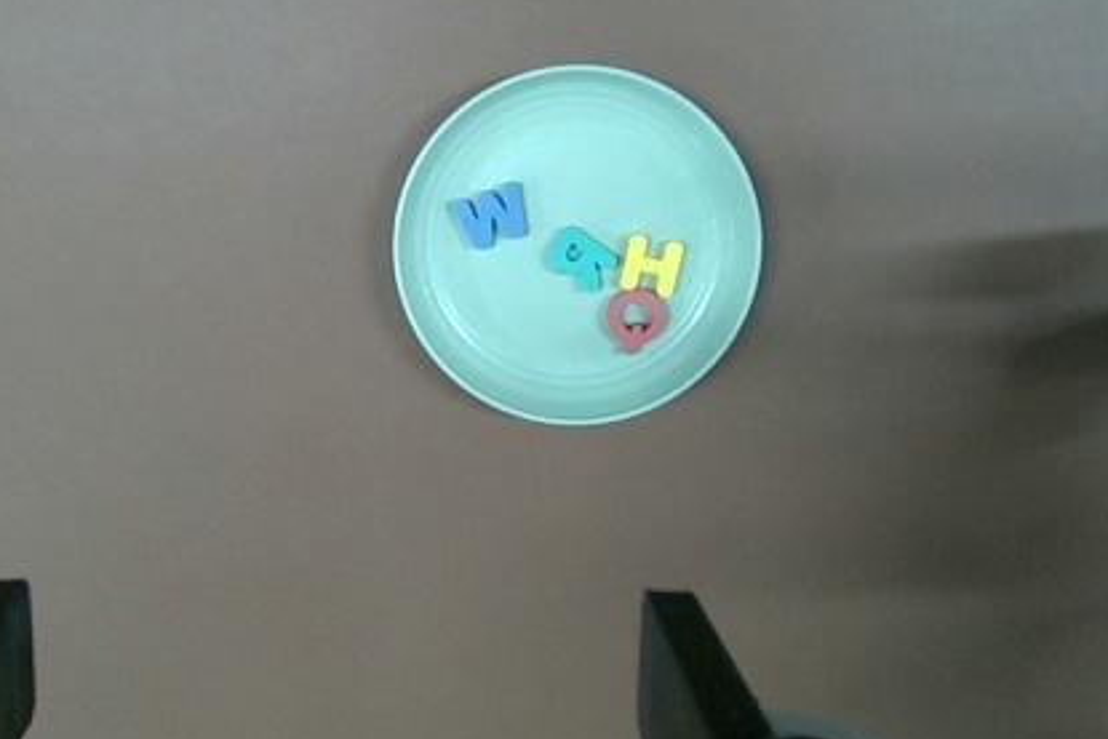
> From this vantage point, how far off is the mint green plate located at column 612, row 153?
0.577 meters.
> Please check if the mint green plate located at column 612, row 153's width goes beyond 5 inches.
Yes.
